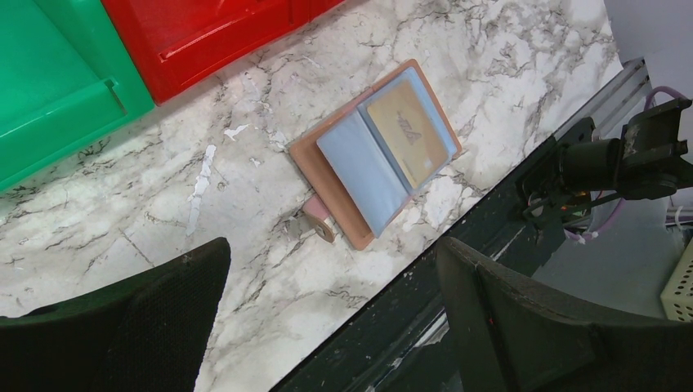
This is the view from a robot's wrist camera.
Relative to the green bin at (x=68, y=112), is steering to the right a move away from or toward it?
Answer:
away from
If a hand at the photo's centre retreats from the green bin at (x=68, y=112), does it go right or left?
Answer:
right
